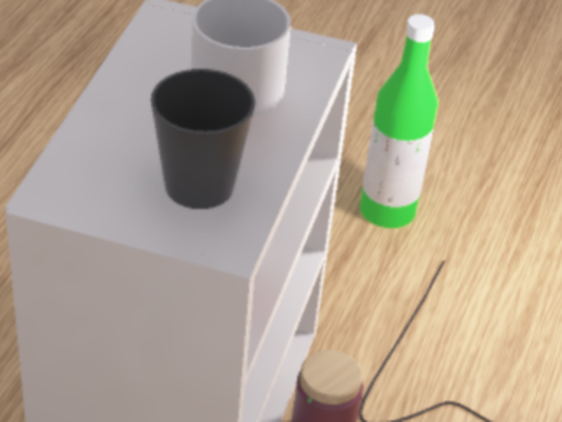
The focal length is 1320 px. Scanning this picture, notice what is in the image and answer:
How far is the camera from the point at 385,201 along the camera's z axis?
1.723m

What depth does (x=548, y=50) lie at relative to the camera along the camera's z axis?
2.077 m

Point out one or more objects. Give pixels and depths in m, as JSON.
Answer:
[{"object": "cup", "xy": [201, 155], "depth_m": 1.070}]

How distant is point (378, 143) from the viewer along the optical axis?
5.492 ft

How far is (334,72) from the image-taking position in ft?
4.195
